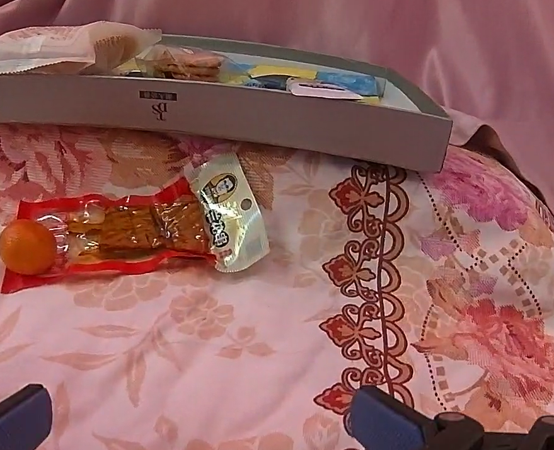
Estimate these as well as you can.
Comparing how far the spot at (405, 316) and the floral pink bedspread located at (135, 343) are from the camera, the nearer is the floral pink bedspread located at (135, 343).
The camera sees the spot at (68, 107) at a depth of 0.273 m.
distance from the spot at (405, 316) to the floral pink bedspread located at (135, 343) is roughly 0.152 m
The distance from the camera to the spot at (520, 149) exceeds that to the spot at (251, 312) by 0.224 m.
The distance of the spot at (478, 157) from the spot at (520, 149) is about 0.179 m.
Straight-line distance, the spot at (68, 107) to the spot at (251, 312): 0.173 m.
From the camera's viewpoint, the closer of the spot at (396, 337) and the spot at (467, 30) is the spot at (396, 337).
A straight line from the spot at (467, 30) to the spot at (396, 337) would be 0.418 m long.
